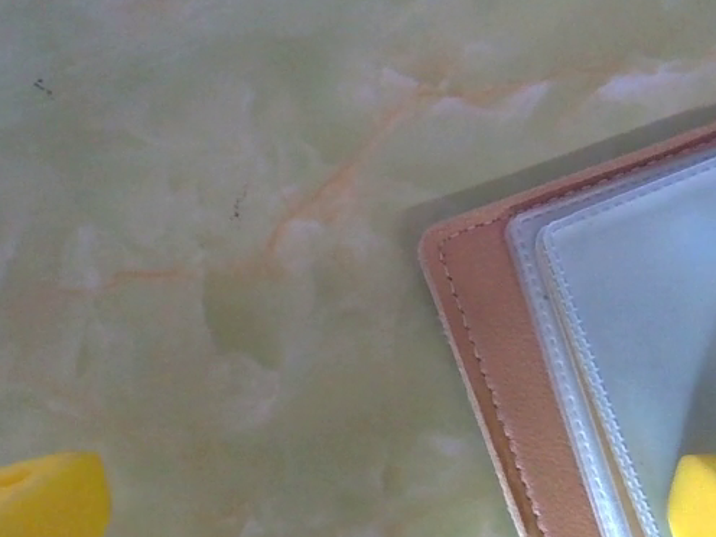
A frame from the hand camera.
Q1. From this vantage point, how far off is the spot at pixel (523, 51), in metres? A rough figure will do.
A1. It's roughly 0.10 m from the lens.

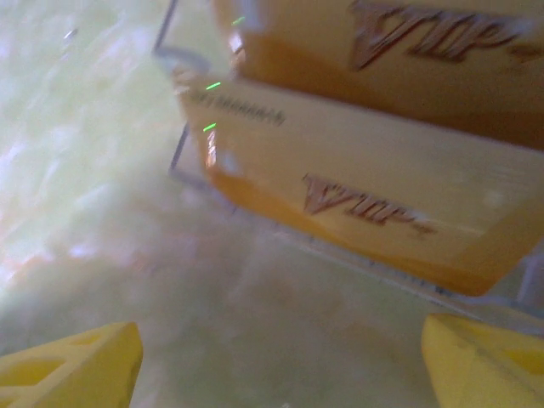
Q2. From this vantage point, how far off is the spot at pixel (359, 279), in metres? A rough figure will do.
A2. It's roughly 0.10 m from the lens.

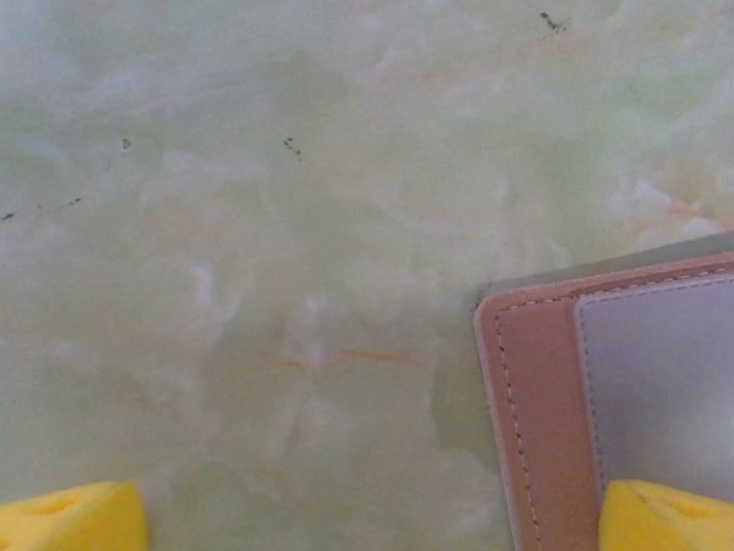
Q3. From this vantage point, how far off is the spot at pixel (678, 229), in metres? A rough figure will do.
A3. It's roughly 0.10 m from the lens.

